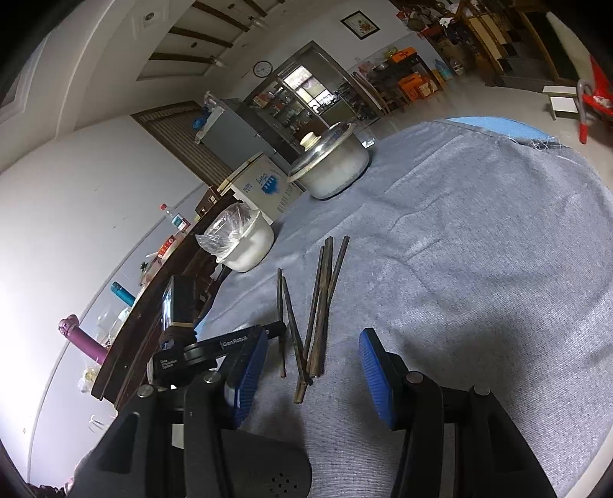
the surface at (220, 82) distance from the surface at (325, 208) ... 186.0 inches
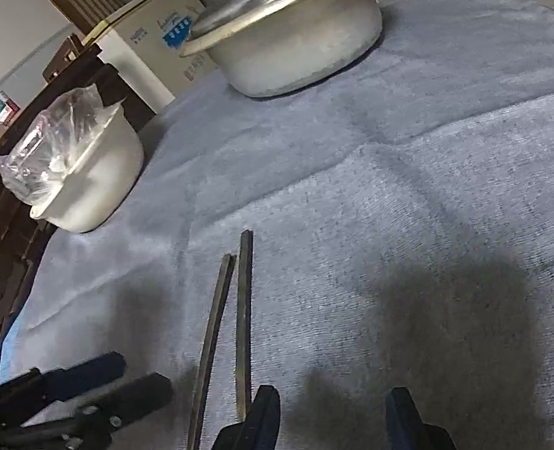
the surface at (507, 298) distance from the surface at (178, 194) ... 11.4 inches
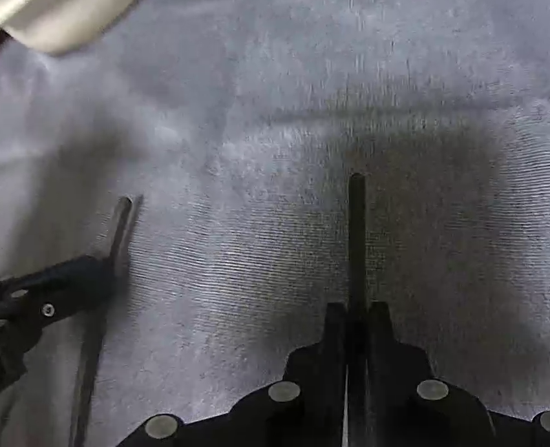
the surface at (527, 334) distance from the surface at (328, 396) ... 3.3 inches
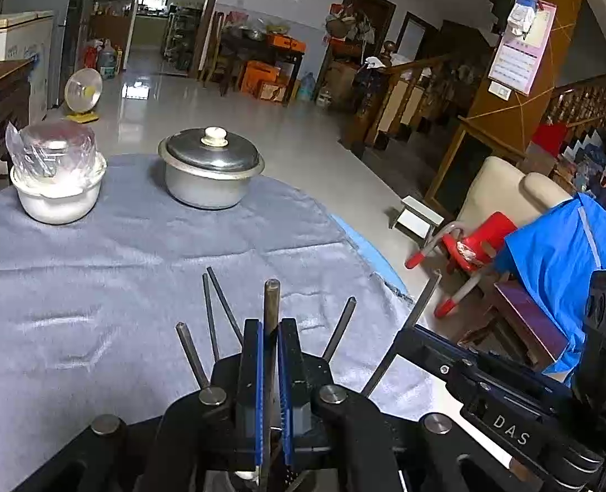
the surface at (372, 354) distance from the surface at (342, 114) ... 186.5 inches
